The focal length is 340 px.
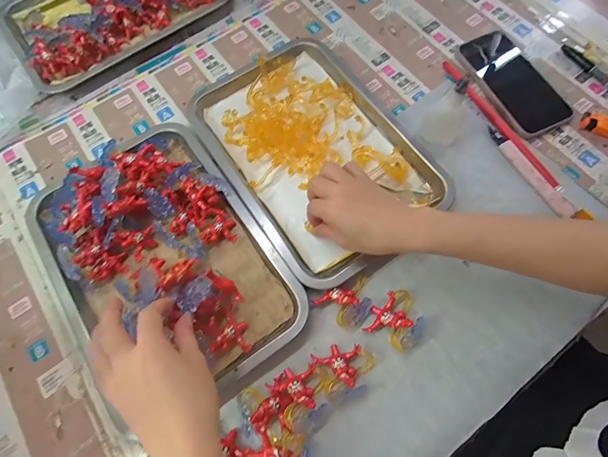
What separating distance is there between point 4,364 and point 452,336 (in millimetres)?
463

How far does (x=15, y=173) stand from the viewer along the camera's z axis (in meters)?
0.437

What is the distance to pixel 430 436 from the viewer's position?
1.054ft

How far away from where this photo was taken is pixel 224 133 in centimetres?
44.2

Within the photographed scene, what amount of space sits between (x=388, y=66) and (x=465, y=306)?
0.336 m

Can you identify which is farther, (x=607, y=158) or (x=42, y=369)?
(x=607, y=158)

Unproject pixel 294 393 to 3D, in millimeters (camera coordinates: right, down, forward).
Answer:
(-9, 153, 316)

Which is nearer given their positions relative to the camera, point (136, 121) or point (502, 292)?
point (502, 292)

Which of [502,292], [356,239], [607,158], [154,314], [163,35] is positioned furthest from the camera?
[163,35]

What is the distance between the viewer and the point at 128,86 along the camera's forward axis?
1.588 feet

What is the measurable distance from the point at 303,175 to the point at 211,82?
0.204m

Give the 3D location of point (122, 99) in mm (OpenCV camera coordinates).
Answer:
(-254, -180, 477)

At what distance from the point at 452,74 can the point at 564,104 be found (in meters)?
0.142

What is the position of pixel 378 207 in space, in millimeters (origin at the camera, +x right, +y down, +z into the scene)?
(71, -20, 324)

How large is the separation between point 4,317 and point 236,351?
0.258 m

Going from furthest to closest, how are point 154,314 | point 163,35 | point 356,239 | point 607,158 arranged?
point 163,35 → point 607,158 → point 356,239 → point 154,314

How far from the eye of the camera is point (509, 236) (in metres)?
0.300

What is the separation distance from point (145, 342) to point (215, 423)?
7.5 cm

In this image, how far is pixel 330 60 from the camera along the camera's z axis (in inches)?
18.26

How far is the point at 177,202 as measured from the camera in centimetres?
40.0

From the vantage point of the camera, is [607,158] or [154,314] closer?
[154,314]

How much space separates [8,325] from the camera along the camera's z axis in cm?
36.4

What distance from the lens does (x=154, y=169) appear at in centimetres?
39.4
